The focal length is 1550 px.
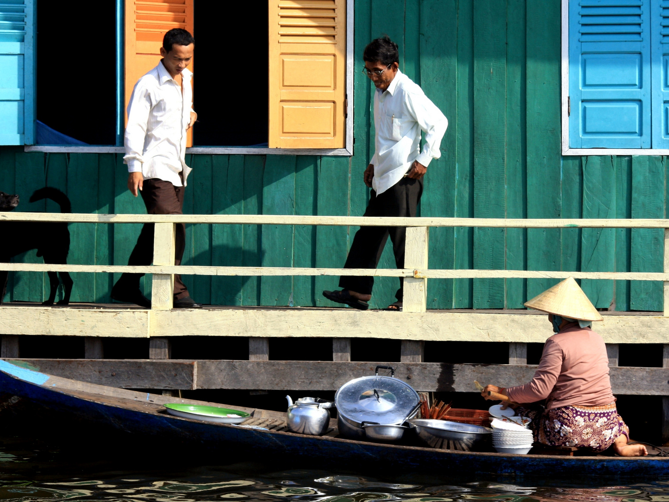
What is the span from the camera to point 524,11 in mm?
13142

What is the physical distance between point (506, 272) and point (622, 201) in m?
3.19

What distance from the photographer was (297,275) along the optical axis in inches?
530

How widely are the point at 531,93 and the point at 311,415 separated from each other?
4.71m

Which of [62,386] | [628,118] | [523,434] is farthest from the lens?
[628,118]

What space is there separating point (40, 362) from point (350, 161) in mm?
3657

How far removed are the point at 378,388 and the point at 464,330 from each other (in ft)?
3.34

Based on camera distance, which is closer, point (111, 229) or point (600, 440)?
point (600, 440)

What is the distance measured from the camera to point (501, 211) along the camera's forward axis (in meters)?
13.3

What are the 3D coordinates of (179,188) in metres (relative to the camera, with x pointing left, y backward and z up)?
(1.19, -11.89, 0.48)

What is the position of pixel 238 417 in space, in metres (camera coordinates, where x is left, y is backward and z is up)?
(0.61, -9.80, -1.05)

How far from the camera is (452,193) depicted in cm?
1331

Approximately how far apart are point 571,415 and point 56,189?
5599mm

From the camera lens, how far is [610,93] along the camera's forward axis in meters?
13.0

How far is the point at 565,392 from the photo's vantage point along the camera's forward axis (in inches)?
350

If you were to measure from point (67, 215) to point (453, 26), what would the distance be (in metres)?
4.01

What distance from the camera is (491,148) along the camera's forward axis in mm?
13254

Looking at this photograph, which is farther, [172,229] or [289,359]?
[289,359]

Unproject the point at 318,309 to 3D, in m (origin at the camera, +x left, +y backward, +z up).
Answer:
(0.11, -11.25, -0.43)

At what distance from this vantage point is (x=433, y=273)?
1055cm

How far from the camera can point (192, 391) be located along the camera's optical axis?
12.0 m

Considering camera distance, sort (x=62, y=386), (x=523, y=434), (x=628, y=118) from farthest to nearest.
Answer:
(x=628, y=118)
(x=62, y=386)
(x=523, y=434)

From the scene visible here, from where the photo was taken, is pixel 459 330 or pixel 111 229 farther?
pixel 111 229
